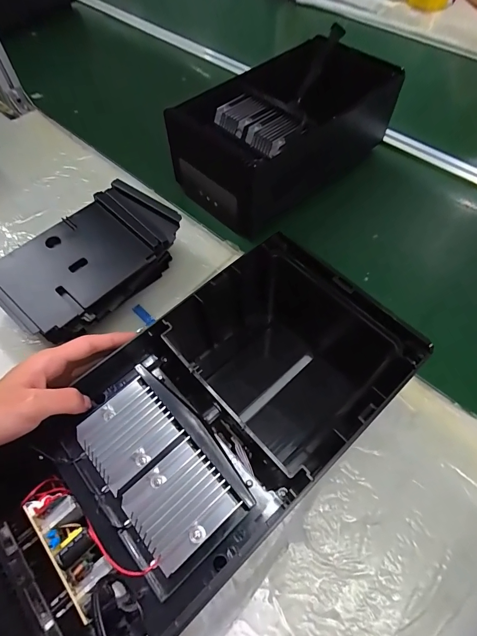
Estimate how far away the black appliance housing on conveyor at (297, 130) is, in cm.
59.9
